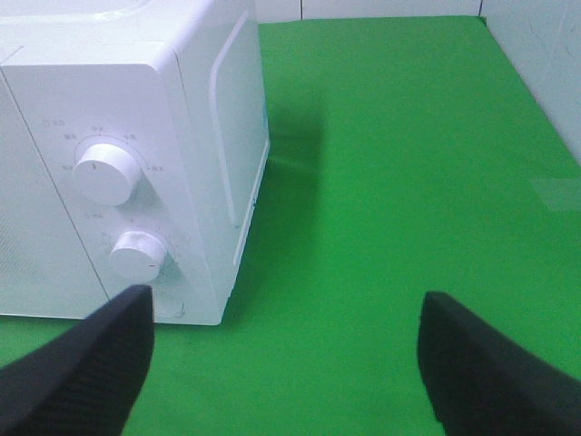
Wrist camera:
> Do we move right or left to line up with the round button at (107, 173)?
left
